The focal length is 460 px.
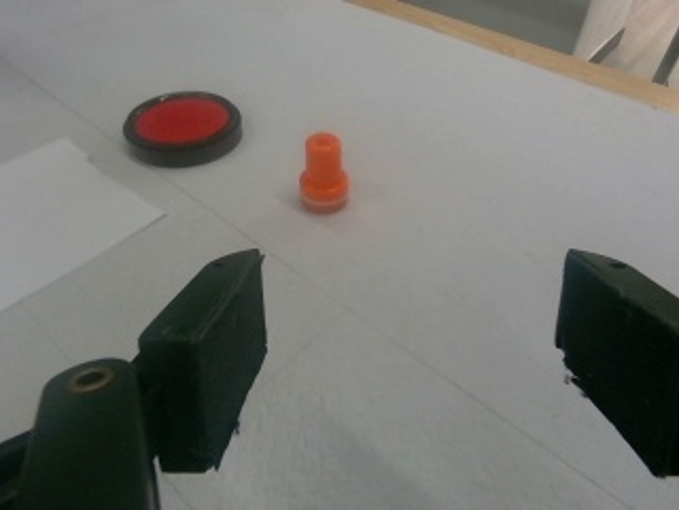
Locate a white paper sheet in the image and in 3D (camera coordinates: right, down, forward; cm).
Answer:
(7,232), at (-16.3, -1.1, 23.7)

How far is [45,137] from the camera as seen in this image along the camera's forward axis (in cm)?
29.8

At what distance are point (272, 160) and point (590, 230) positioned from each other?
184 mm

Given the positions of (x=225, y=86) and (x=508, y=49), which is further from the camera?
(x=508, y=49)

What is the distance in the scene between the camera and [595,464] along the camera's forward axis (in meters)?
0.155

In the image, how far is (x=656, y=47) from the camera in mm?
1977

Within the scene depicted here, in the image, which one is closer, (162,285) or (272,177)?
(162,285)

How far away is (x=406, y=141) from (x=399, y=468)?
7.99 inches

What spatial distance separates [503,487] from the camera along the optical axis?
0.150 m

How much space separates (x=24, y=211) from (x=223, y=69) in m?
0.186

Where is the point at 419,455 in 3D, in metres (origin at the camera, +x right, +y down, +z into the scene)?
(0.028, 0.070, 0.158)

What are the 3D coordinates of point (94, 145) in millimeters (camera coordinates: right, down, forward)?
(-149, -67, 291)

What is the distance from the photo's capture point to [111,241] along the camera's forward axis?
0.233 metres

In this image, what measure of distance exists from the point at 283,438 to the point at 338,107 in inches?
9.22

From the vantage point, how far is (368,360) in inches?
7.27

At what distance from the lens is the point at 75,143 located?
0.960 feet

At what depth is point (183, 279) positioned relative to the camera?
0.215 metres

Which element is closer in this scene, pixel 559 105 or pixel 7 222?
pixel 7 222
